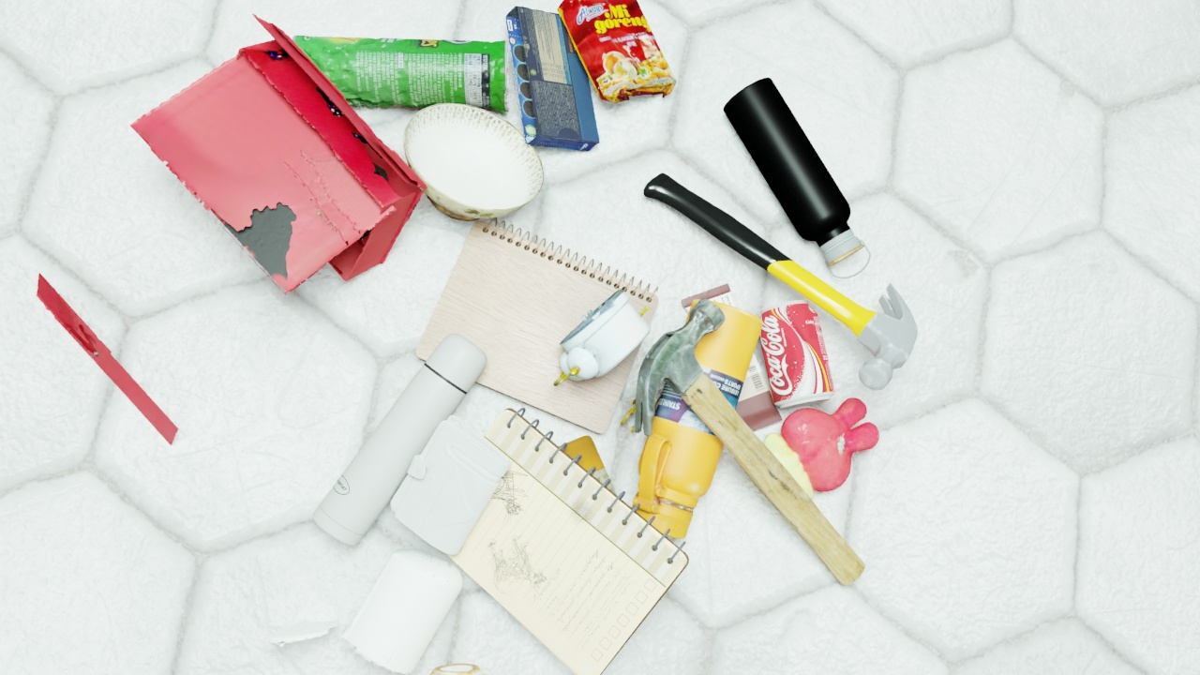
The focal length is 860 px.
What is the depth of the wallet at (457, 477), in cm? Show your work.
Opposite edges: (480, 433), (418, 537)
Physical size across the view ≈ 11.4 cm
Size in pixels = √((480 − 418)² + (537 − 433)²) = 121 px
Depth = focal length × physical size ÷ size in pixels = 860 × 11.4 ÷ 121 = 81.0 cm
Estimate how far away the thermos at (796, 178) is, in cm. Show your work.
Opposite edges: (743, 89), (857, 274)
Physical size across the view ≈ 23.6 cm
Size in pixels = √((857 − 743)² + (274 − 89)²) = 217 px
Depth = focal length × physical size ÷ size in pixels = 860 × 23.6 ÷ 217 = 93.5 cm
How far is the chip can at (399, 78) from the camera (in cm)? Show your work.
Opposite edges: (295, 41), (505, 48)
Physical size across the view ≈ 22.1 cm
Size in pixels = √((505 − 295)² + (48 − 41)²) = 210 px
Depth = focal length × physical size ÷ size in pixels = 860 × 22.1 ÷ 210 = 90.5 cm
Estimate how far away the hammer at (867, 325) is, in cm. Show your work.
Opposite edges: (660, 174), (892, 375)
Physical size across the view ≈ 31.8 cm
Size in pixels = √((892 − 660)² + (375 − 174)²) = 307 px
Depth = focal length × physical size ÷ size in pixels = 860 × 31.8 ÷ 307 = 89.1 cm
